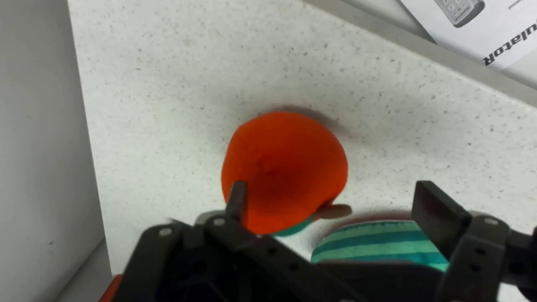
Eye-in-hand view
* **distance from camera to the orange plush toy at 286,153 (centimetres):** 18.1
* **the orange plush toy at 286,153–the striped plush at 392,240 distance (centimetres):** 11.0
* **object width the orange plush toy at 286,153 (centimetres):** 8.0
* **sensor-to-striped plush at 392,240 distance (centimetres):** 22.4
